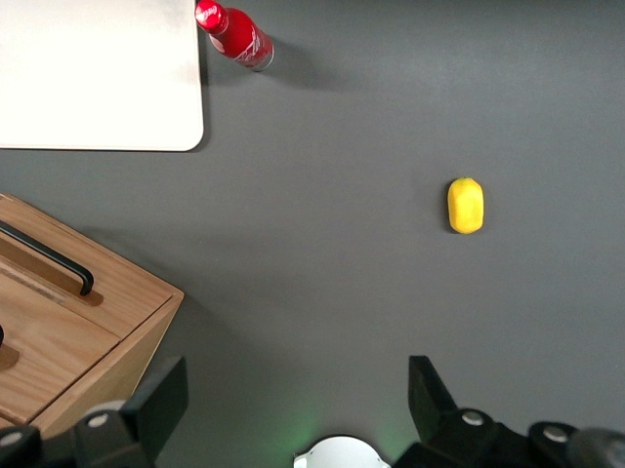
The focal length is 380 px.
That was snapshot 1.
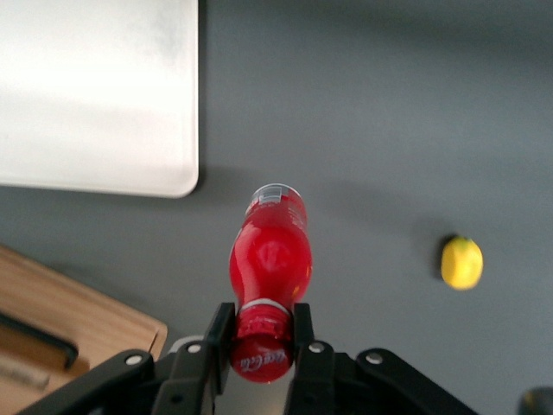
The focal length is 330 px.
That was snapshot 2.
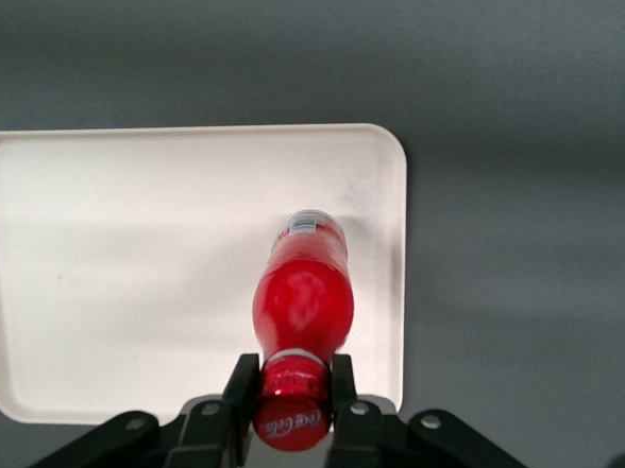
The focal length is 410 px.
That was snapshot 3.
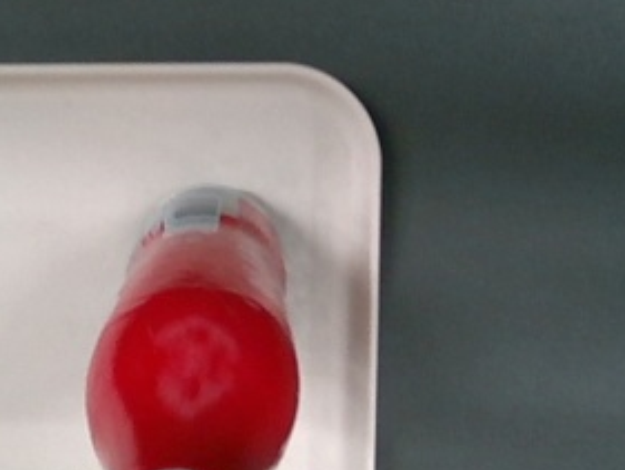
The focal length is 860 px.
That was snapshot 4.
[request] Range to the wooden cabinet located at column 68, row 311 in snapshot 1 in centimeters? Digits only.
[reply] 47
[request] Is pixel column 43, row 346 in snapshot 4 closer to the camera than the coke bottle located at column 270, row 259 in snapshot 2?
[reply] no
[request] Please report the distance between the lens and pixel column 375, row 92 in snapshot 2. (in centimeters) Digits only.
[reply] 41
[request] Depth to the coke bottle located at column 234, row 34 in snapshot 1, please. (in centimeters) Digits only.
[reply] 40
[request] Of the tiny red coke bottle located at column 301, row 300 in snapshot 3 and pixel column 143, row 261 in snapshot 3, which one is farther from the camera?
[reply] pixel column 143, row 261 in snapshot 3
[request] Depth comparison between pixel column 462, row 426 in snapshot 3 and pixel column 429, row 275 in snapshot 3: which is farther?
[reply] pixel column 429, row 275 in snapshot 3
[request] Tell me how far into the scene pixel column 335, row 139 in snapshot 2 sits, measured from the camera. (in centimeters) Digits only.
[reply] 44
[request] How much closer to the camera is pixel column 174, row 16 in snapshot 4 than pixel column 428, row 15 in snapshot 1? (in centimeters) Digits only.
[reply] 20
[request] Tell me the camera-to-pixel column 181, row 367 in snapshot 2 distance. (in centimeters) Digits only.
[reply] 10
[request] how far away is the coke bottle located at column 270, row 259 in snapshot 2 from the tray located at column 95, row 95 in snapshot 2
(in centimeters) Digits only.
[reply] 35
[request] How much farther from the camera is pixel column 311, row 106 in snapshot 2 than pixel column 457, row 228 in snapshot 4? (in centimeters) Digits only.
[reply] 10
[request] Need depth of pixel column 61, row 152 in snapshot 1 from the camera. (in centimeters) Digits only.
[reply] 59
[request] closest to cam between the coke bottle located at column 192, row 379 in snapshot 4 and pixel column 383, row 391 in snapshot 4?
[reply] coke bottle located at column 192, row 379 in snapshot 4
